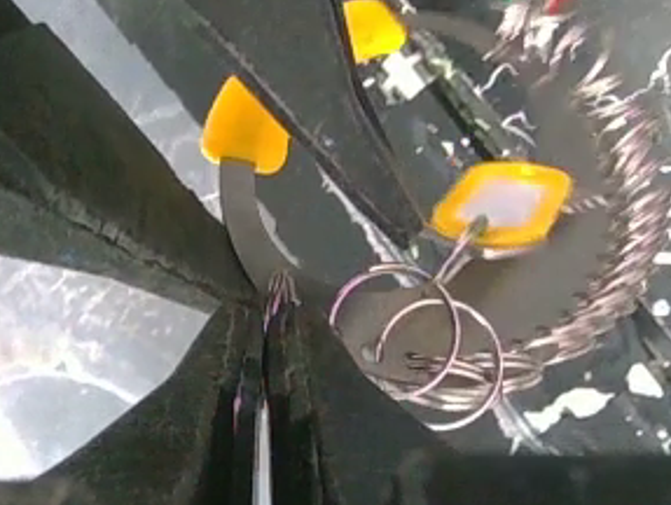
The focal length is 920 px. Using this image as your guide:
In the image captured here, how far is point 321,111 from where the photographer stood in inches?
4.91

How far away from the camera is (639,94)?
0.337 m

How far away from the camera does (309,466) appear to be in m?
0.089

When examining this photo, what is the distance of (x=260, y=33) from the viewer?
110mm

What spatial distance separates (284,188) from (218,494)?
0.365 meters

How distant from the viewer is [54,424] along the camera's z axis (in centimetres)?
66.1

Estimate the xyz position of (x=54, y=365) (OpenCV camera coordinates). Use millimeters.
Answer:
(-195, 78, 634)

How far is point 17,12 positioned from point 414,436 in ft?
0.330

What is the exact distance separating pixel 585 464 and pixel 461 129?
359 mm

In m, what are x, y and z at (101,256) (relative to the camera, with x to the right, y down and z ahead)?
(-0.034, 0.000, 0.131)

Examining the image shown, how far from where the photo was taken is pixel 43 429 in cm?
67.5

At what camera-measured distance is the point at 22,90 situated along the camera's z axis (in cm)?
12.7

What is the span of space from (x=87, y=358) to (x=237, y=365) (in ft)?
1.705

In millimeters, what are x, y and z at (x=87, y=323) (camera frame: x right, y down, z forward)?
(-162, 46, 595)

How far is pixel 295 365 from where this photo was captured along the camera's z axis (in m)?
0.114

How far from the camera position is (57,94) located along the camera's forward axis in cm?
13.7

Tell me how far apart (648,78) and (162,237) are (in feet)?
0.803
